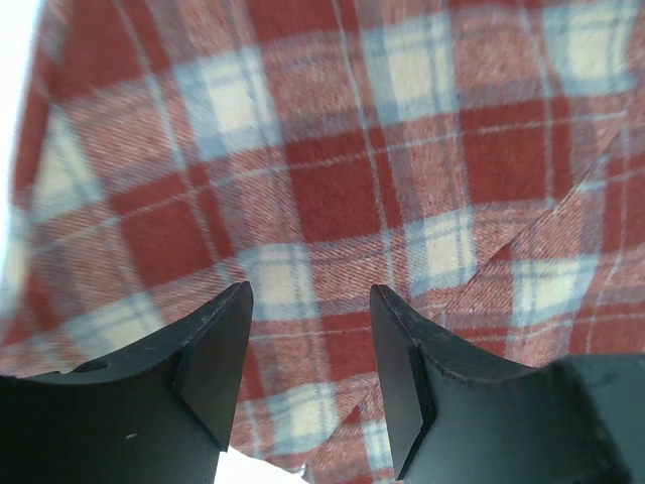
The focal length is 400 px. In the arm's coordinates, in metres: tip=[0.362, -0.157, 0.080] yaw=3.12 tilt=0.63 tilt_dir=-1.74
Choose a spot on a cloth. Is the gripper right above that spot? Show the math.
Cloth: at (444, 151)
Where the gripper would land: (302, 247)
Error right in the image ≈ 0.076 m
Error up in the image ≈ 0.048 m
Image right, in the arm's axes = (cos(yaw), sin(yaw)) = (cos(3.12), sin(3.12)) = (-1.000, 0.022)
Image up, in the arm's axes = (-sin(yaw), cos(yaw)) = (-0.022, -1.000)
Move = error right × image right + error up × image up = 0.076 × (-1.000, 0.022) + 0.048 × (-0.022, -1.000) = (-0.077, -0.046) m
Target = tip + move = (0.362, -0.157) + (-0.077, -0.046) = (0.285, -0.203) m
Length of the move = √((-0.077)² + (-0.046)²) = 0.090 m
Lined up (within 0.02 m)? 0.090 ≥ 0.02, so no
